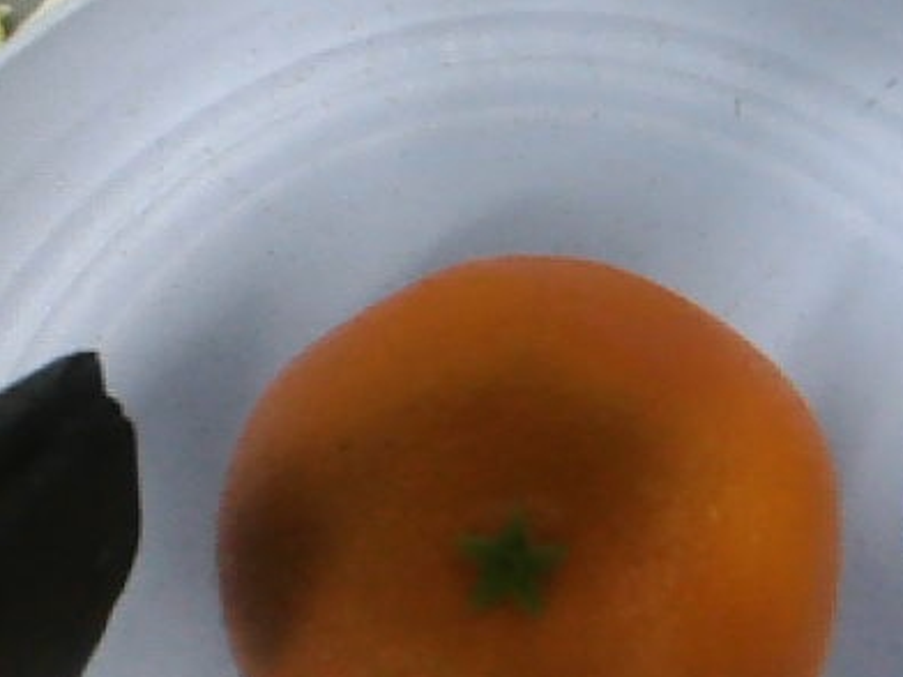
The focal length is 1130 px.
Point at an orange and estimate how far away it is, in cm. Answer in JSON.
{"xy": [528, 521], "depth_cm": 11.4}
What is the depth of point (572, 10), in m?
0.188
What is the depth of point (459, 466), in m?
0.116
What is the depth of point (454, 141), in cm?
19.1
